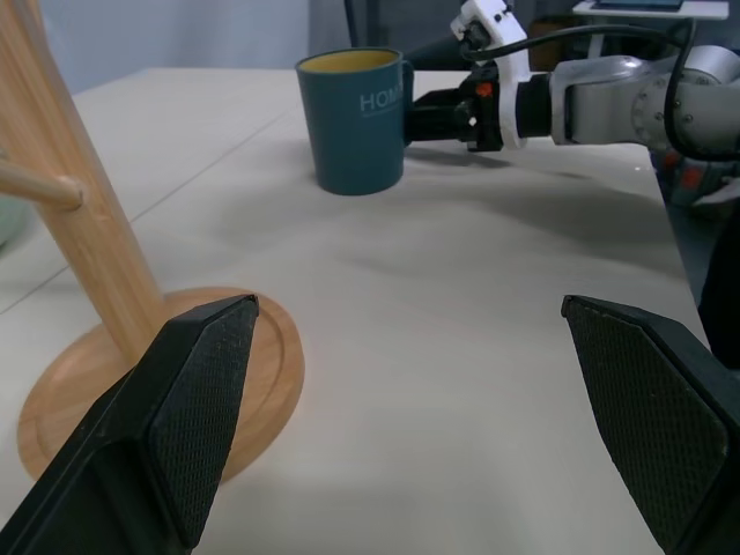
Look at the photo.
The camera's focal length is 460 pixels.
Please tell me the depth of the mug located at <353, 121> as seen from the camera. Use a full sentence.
The distance from the camera to the mug located at <353, 121> is 12.9 in.

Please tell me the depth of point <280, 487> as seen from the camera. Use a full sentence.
The distance from the camera to point <280, 487> is 7.1 in.

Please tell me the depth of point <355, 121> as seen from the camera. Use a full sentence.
The distance from the camera to point <355, 121> is 12.9 in.

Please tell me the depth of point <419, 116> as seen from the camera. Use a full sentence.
The distance from the camera to point <419, 116> is 14.5 in.

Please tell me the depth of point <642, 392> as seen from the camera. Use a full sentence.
The distance from the camera to point <642, 392> is 2.9 in.

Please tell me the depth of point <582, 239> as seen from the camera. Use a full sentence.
The distance from the camera to point <582, 239> is 11.8 in.

